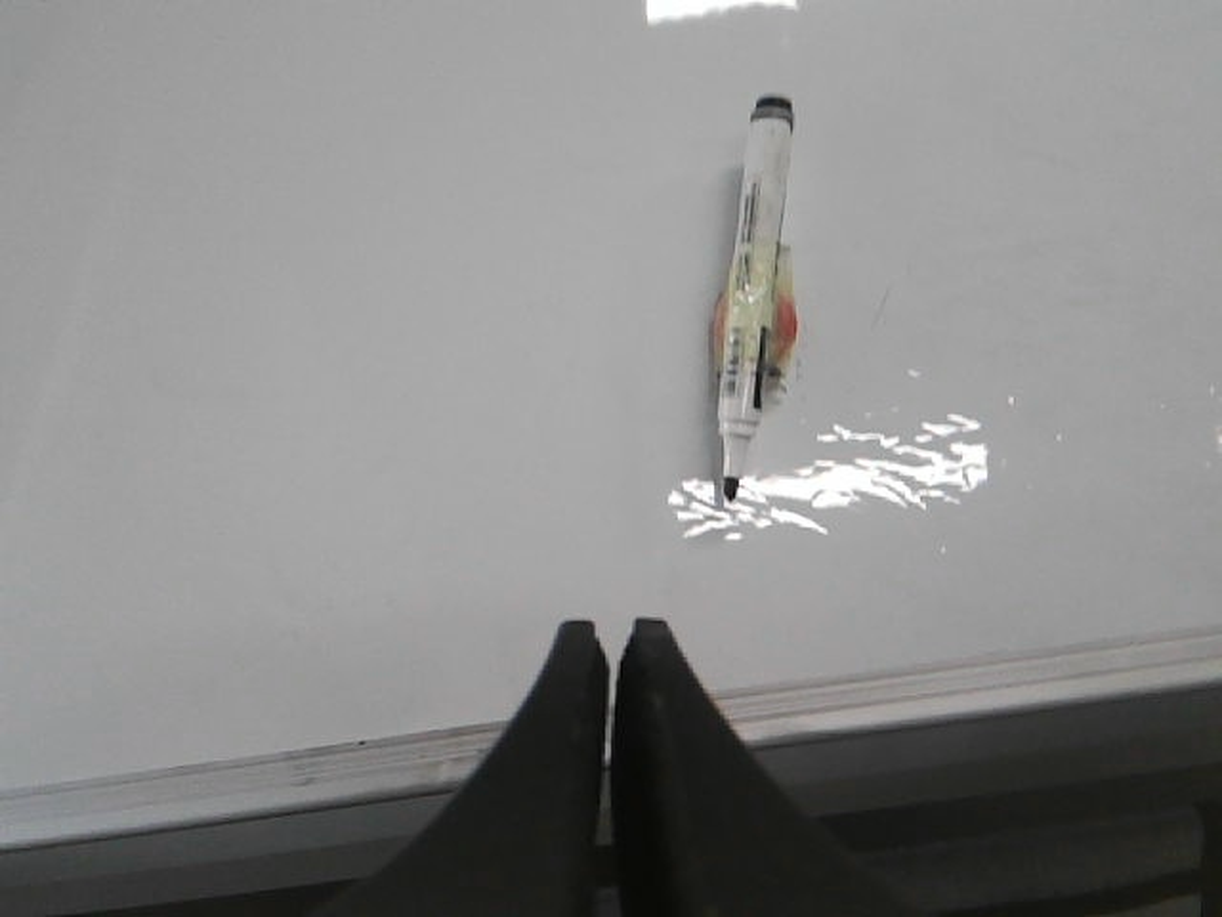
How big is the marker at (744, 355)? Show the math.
Physical size ≈ 13.8 cm
Endpoints: (731, 499), (770, 96)
Apparent size = sqrt((770 - 731)^2 + (499 - 96)^2) = 405 px
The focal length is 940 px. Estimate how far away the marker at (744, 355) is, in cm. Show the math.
Depth = focal length * physical size / apparent size = 940 * 13.8 / 405 = 32.0 cm
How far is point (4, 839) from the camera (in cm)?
31.2
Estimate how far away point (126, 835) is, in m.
0.315
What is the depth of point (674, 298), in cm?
34.3
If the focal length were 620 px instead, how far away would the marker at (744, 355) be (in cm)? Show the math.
Depth = focal length * physical size / apparent size = 620 * 13.8 / 405 = 21.1 cm
